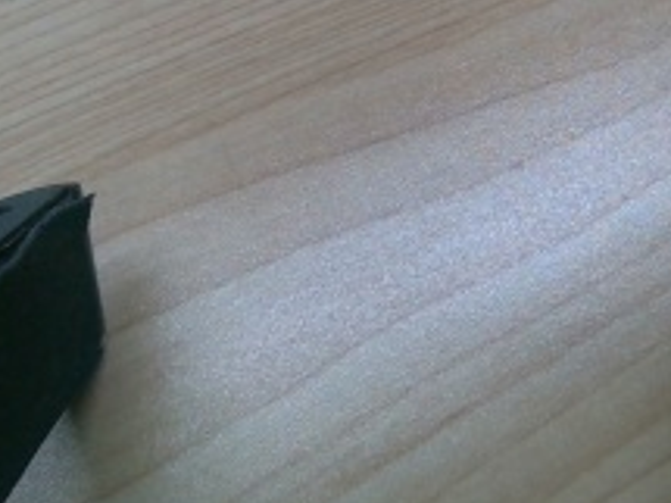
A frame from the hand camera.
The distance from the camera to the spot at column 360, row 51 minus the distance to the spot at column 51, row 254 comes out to 0.037 meters.
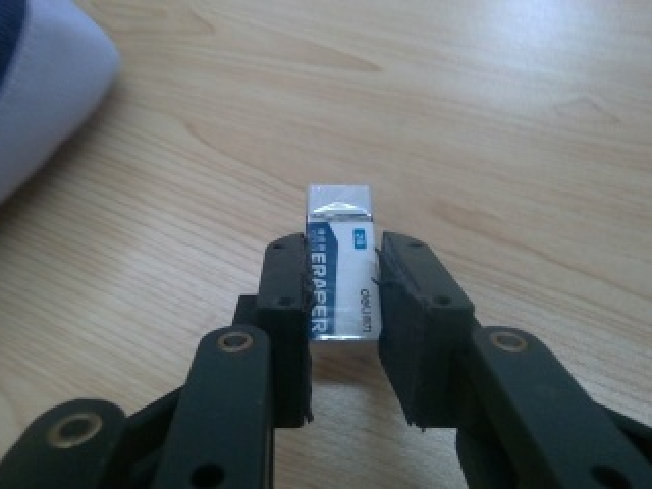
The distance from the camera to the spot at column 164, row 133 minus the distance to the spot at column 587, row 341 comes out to 0.035 meters.
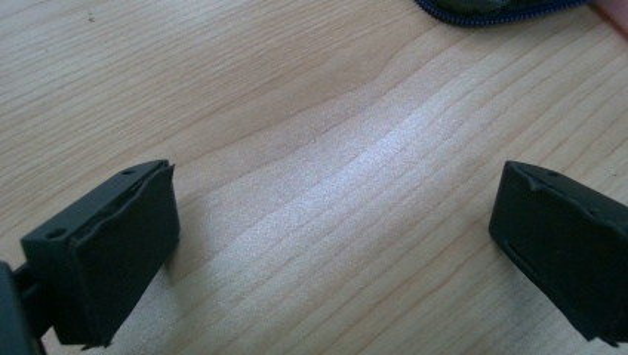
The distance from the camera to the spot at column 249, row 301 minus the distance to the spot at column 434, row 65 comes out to -0.032 meters.
